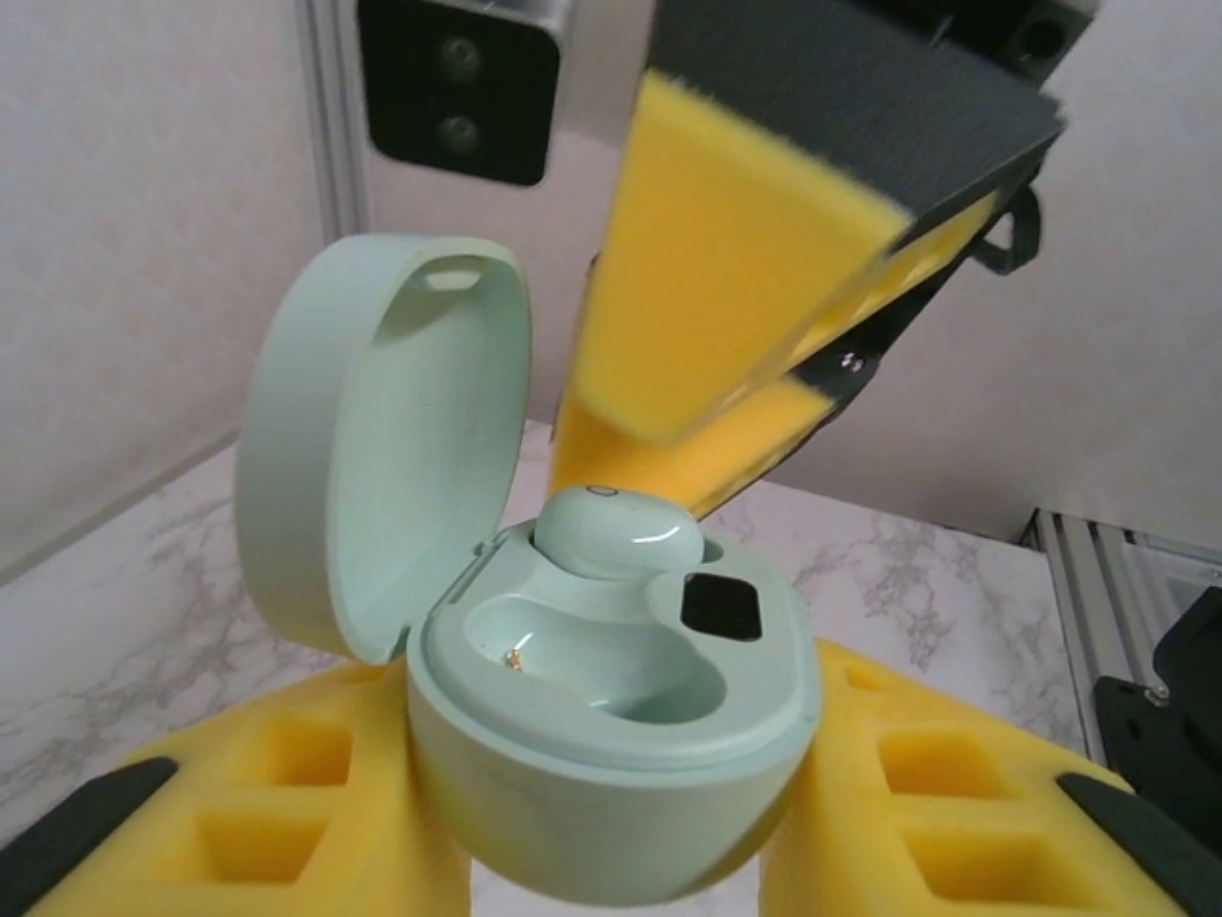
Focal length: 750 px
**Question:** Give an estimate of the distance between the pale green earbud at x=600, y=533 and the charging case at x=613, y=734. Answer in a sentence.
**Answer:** Between the pale green earbud at x=600, y=533 and the charging case at x=613, y=734, the distance is 3.3 cm.

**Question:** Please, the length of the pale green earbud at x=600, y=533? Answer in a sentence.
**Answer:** In the real world, the longest dimension of the pale green earbud at x=600, y=533 is about 2.1 cm.

